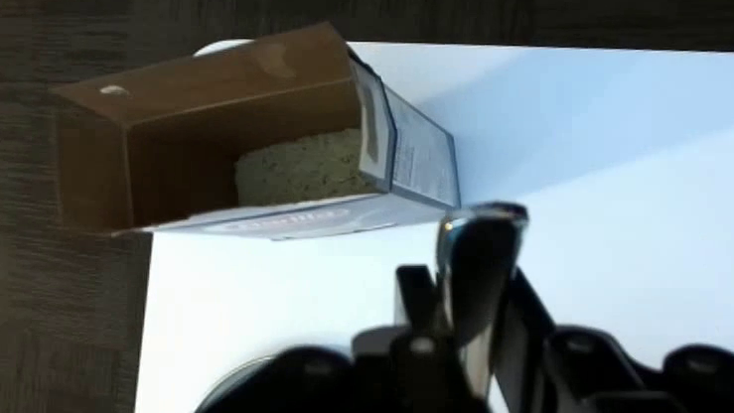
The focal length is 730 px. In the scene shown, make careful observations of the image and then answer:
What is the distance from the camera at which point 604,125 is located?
0.351m

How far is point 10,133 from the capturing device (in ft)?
4.052

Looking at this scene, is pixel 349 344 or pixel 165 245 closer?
pixel 349 344

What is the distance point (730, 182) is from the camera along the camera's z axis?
1.094 feet

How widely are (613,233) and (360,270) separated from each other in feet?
0.412

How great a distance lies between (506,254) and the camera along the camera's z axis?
0.471ft

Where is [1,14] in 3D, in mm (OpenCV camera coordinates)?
(-643, -338, 1260)

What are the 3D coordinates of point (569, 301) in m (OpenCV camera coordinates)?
(0.096, 0.045, 0.350)

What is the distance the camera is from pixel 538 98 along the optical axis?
362 millimetres

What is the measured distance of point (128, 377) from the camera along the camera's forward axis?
1.129m

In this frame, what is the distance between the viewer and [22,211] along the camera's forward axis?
3.991ft

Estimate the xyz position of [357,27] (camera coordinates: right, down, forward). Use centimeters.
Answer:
(-1.5, -25.3, 104.5)

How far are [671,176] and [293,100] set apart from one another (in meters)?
0.181

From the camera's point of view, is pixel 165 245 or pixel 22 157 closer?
pixel 165 245

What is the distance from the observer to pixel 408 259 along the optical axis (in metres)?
0.376

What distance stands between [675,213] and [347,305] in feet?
0.539

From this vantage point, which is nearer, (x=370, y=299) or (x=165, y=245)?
(x=370, y=299)

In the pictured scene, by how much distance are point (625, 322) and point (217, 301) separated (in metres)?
0.215

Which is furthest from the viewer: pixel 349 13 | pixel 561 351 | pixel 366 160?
pixel 349 13

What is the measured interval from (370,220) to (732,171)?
161mm

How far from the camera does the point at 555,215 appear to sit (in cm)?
35.5

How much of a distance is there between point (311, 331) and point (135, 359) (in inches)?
32.63

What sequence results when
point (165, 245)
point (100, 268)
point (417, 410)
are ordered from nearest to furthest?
point (417, 410)
point (165, 245)
point (100, 268)
